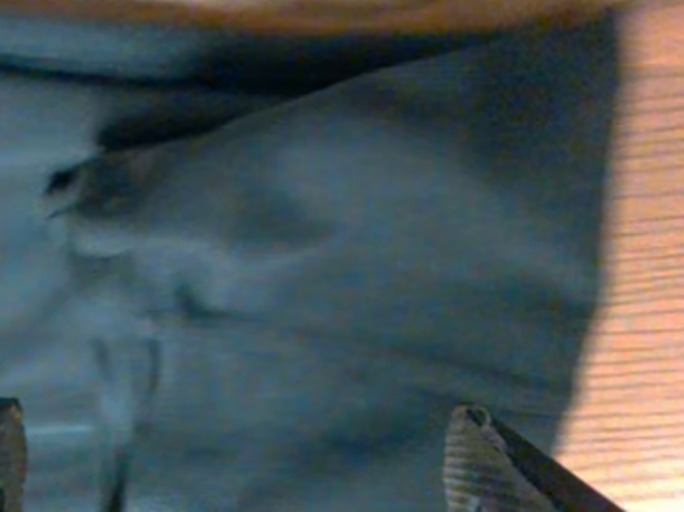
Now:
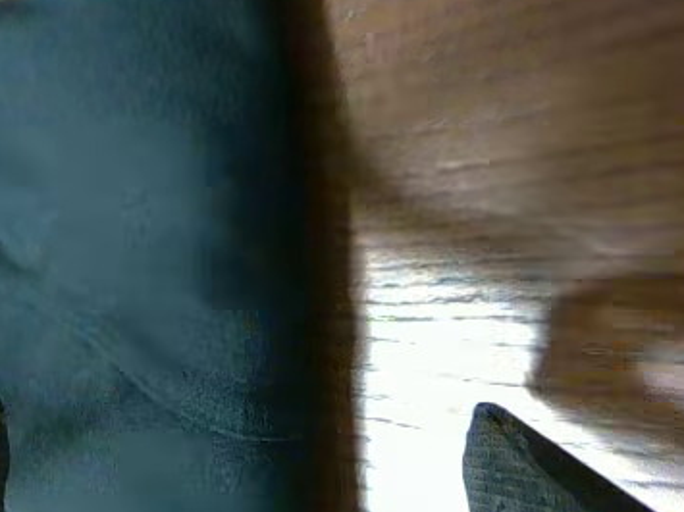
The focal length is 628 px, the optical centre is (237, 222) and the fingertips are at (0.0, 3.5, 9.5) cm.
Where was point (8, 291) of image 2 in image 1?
[203, 338]
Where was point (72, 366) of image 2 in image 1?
[321, 397]
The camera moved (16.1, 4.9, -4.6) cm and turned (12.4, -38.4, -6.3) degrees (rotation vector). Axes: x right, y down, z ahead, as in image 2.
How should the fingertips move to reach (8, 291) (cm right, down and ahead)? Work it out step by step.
In image 1: (203, 338)
Lens distortion: small
With the camera's turn undone = (203, 338) rotated by (-12.4, 38.4, 6.3) degrees = (671, 559)
Disparity in x = 671 - 8 = 663 px
Pixels from centre = 671 - 237 = 434 px
Depth = (focal length · move right - pixels from centre · move ahead) / disparity = (628 · 16.1 - 434 · (-4.6)) / 663 = (10110.8 - (-1996.4)) / 663 = 12107.2 / 663 = 18.3 cm
Right of the camera = (x - centre x) · depth / focal length = (8 - 237) · 18.3 / 628 = -6.7 cm
Down from the camera = (y - centre y) · depth / focal length = (291 - 222) · 18.3 / 628 = 2.0 cm
Offset = (right, down, depth) - fingertips = (-6.7, 2.0, 18.3) - (0.0, 3.5, 9.5) = (-6.7, -1.5, 8.8) cm
Would closing now pinch that exact spot? no
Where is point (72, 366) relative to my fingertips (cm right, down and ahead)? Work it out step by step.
In image 1: (321, 397)
Lens distortion: small
With the camera's turn undone = (321, 397) rotated by (-12.4, 38.4, 6.3) degrees = (892, 727)
Disparity in x = 892 - 72 = 820 px
Pixels from centre = 892 - 237 = 655 px
Depth = (focal length · move right - pixels from centre · move ahead) / disparity = (628 · 16.1 - 655 · (-4.6)) / 820 = (10110.8 - (-3013)) / 820 = 13123.8 / 820 = 16.0 cm
Right of the camera = (x - centre x) · depth / focal length = (72 - 237) · 16.0 / 628 = -4.2 cm
Down from the camera = (y - centre y) · depth / focal length = (366 - 222) · 16.0 / 628 = 3.7 cm
Offset = (right, down, depth) - fingertips = (-4.2, 3.7, 16.0) - (0.0, 3.5, 9.5) = (-4.2, 0.2, 6.5) cm
Would closing now pinch that exact spot? no
